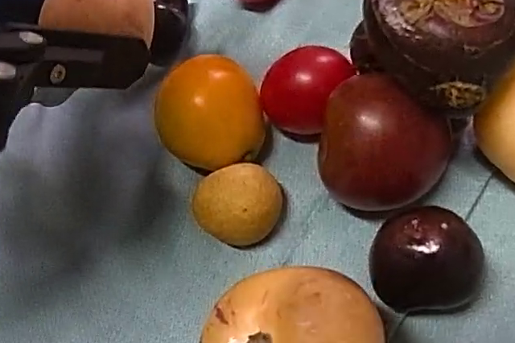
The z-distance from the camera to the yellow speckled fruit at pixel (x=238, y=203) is 146 mm.
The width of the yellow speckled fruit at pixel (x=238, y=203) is 27 mm.
